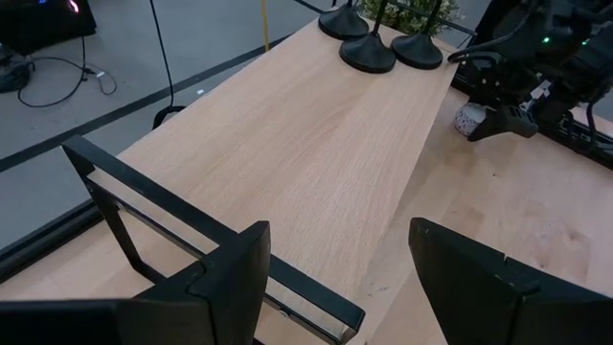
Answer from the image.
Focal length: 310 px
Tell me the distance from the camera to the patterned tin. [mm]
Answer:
534 mm.
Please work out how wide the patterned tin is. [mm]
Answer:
57 mm.
